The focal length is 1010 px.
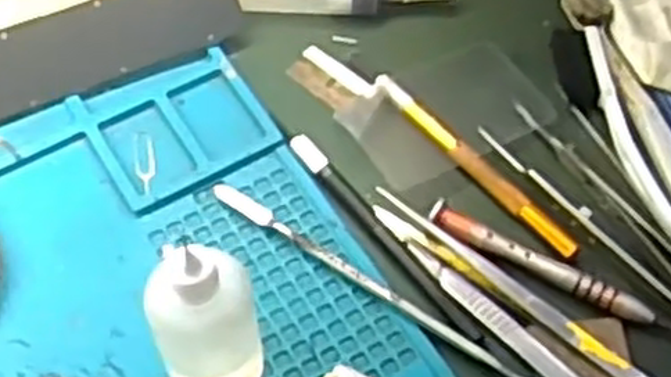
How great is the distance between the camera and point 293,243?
1.322 feet

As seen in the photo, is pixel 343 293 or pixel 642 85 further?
pixel 642 85

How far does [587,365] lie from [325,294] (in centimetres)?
10.3

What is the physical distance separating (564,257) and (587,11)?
0.126 meters

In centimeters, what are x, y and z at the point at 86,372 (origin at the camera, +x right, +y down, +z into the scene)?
(-9.2, 6.8, 37.6)

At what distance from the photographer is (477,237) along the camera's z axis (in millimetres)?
399

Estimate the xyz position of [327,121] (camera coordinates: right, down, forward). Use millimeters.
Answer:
(-3, -29, 435)

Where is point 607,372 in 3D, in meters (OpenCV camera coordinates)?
(0.101, 0.068, 0.371)

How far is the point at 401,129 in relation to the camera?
43.3 centimetres

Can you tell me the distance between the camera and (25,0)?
0.478 m

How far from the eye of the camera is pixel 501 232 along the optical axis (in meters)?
0.406

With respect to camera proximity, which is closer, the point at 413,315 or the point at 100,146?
the point at 413,315

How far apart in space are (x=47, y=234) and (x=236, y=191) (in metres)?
0.076

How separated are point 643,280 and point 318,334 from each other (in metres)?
0.129

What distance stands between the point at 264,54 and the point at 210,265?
0.170m

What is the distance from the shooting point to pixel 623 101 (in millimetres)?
440

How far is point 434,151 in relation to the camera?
1.400ft

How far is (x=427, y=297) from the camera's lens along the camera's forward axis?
391 mm

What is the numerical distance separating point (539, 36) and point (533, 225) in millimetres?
104

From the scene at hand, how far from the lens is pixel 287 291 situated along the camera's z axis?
393mm

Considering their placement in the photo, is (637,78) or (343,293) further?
(637,78)
